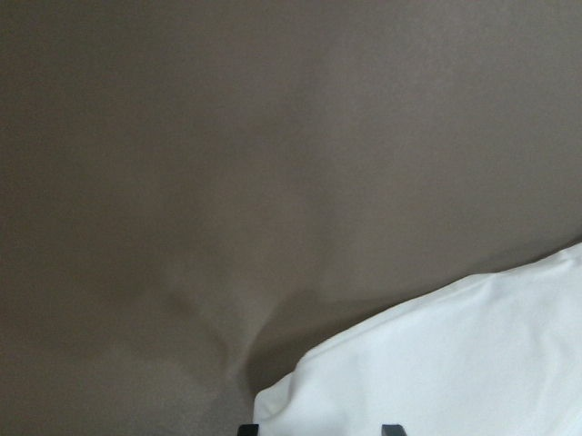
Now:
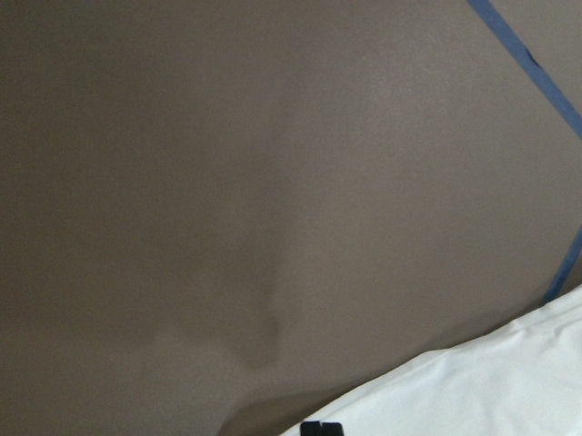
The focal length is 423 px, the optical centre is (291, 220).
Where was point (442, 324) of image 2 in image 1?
[490, 248]
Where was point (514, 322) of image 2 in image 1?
[562, 251]
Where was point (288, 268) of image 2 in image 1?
[339, 174]
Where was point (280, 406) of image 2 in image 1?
[324, 316]
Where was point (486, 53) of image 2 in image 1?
out of view
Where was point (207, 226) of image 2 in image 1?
[258, 122]
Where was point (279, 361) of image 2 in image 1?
[325, 270]
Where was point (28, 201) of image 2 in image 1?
[76, 78]
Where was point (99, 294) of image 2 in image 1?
[147, 185]
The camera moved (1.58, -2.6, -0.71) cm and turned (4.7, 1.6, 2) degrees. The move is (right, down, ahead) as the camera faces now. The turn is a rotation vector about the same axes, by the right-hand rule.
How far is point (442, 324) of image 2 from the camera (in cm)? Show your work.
In image 1: (490, 248)
Lens distortion: small
Corrected for the turn = (490, 248) rotated by (-4.7, -1.6, -2) degrees = (479, 276)
Parallax in y = 276 − 324 = -48 px
Pixels from centre = 276 − 220 = 56 px
Depth = (focal length × move down − pixels from centre × move ahead) ÷ parallax = (423 × (-2.6) − 56 × (-0.71)) ÷ (-48) = (-1099.8 − (-39.76)) ÷ (-48) = -1060.04 ÷ (-48) = 22.1 cm
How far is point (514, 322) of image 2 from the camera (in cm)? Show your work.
In image 1: (562, 251)
Lens distortion: small
Corrected for the turn = (562, 251) rotated by (-4.7, -1.6, -2) degrees = (549, 276)
Parallax in y = 276 − 322 = -46 px
Pixels from centre = 276 − 220 = 56 px
Depth = (focal length × move down − pixels from centre × move ahead) ÷ parallax = (423 × (-2.6) − 56 × (-0.71)) ÷ (-46) = (-1099.8 − (-39.76)) ÷ (-46) = -1060.04 ÷ (-46) = 23.0 cm
